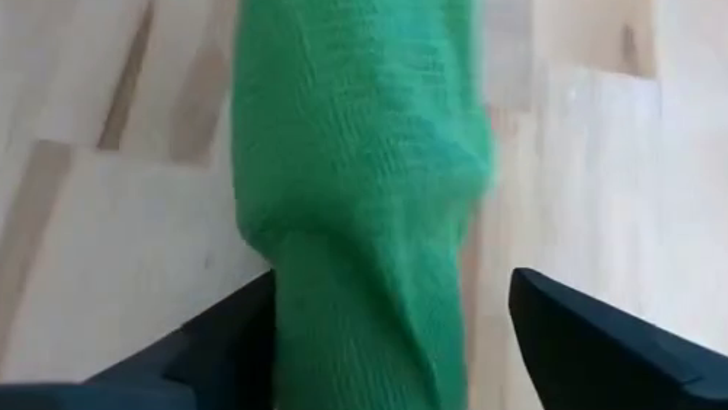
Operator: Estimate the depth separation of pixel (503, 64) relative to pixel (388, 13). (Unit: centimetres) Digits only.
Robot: 6.3
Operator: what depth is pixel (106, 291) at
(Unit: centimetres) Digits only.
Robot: 10.7
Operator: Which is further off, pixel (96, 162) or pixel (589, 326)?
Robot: pixel (96, 162)
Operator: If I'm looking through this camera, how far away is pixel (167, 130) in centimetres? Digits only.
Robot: 12.0
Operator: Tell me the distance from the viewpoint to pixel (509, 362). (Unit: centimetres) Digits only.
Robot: 11.8
